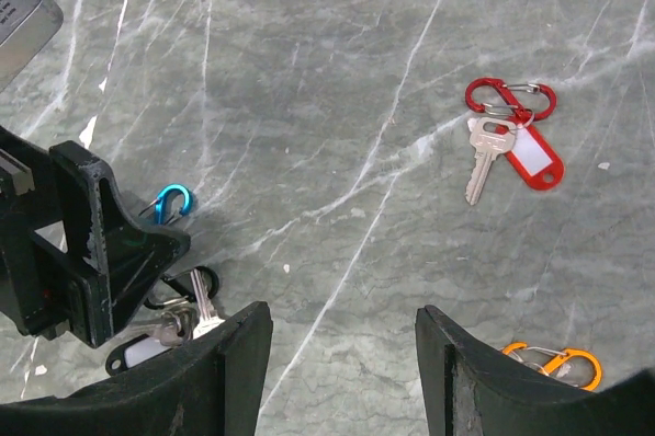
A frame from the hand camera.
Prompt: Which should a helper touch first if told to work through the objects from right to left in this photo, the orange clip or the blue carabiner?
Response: the orange clip

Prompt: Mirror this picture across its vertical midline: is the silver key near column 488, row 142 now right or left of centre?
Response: left

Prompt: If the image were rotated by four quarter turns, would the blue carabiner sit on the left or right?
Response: left

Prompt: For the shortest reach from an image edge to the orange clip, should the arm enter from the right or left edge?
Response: right

